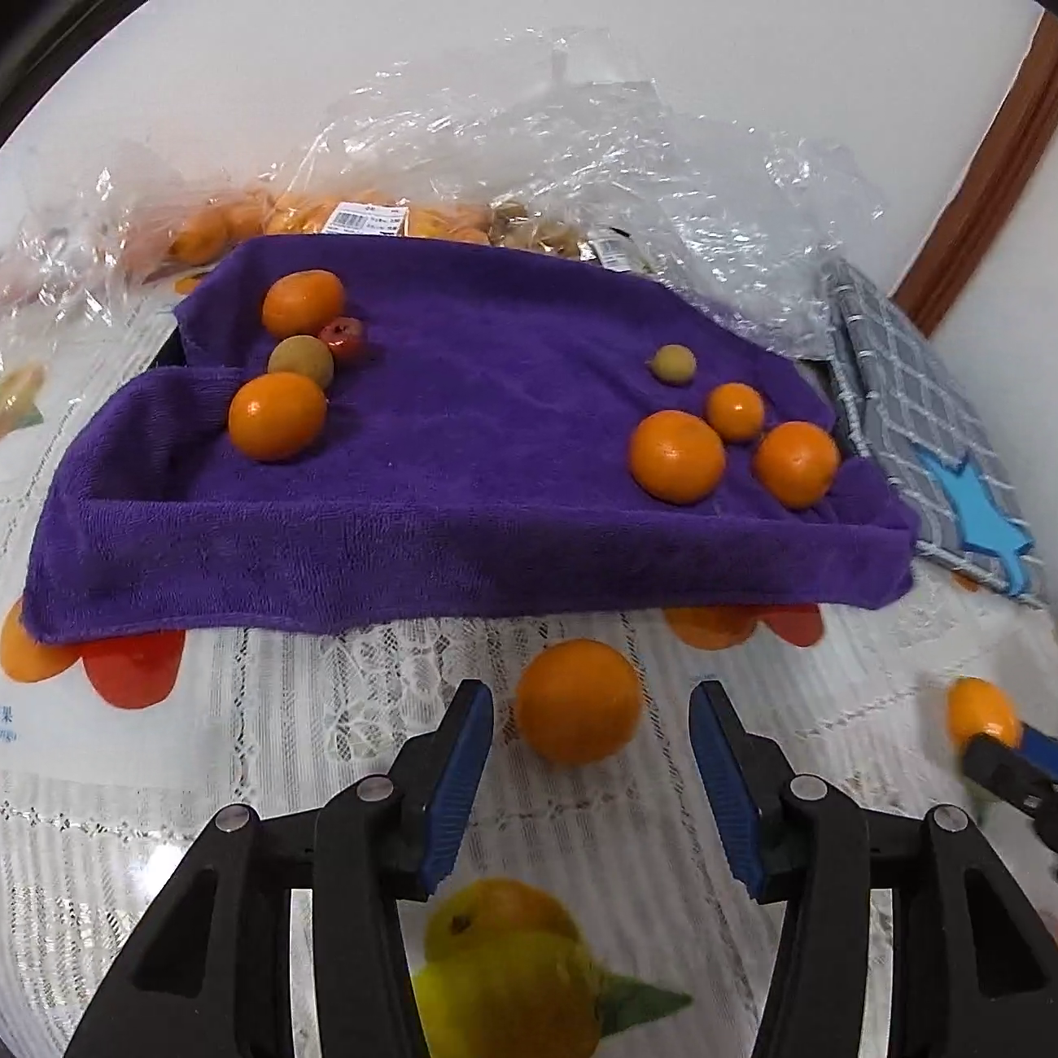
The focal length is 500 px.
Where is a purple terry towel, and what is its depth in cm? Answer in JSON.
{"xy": [465, 479], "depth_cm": 17.8}
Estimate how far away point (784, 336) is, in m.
0.293
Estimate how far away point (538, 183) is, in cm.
29.2
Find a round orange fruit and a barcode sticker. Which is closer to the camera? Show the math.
Round orange fruit: pixel (678, 453), depth ≈ 19.0 cm
Barcode sticker: pixel (352, 218), depth ≈ 24.7 cm
Comparison: 19.0 < 24.7
Closer: round orange fruit
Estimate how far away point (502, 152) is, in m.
0.277
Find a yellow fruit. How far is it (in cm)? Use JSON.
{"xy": [492, 909], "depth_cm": 10.3}
